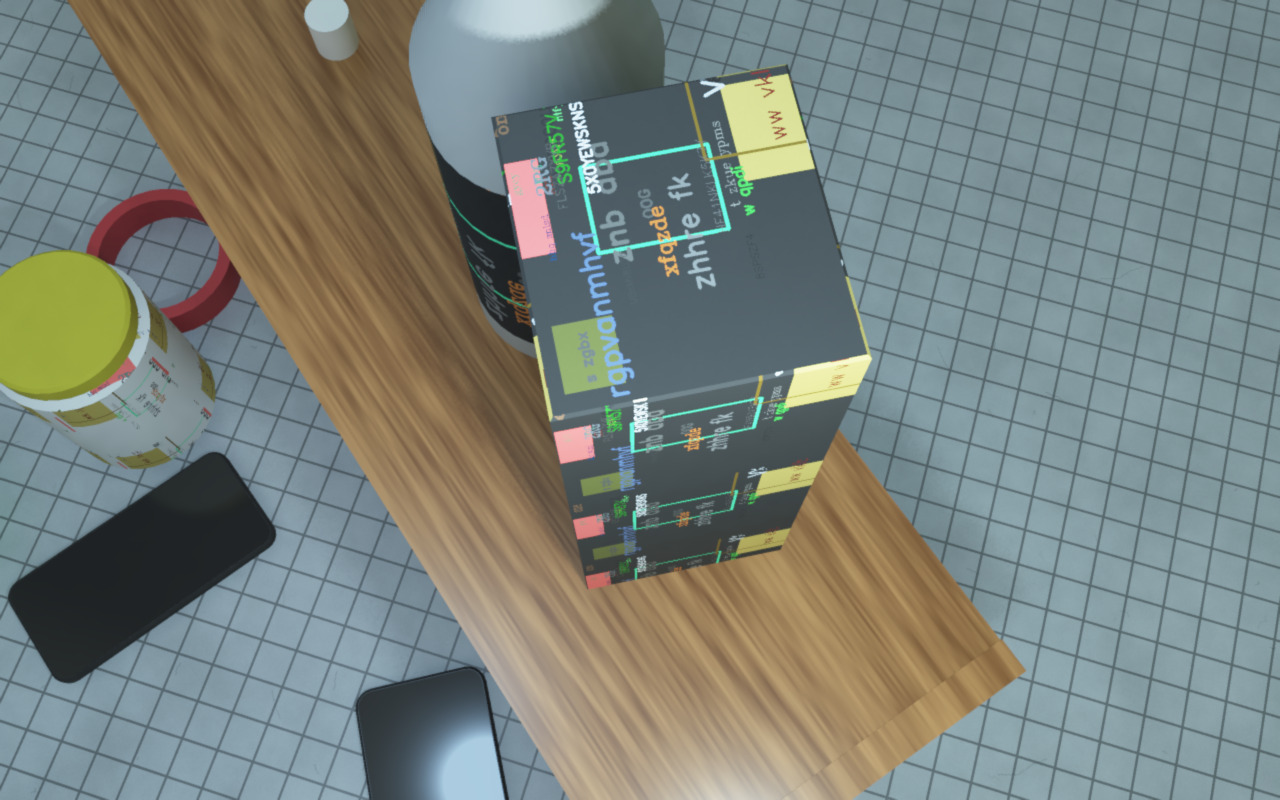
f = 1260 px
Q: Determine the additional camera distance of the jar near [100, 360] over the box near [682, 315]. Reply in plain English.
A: About 0.384 m.
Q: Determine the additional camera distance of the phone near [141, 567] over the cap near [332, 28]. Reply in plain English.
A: About 0.255 m.
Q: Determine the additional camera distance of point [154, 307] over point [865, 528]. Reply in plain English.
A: About 0.255 m.
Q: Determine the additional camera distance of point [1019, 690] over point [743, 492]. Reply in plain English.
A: About 0.378 m.
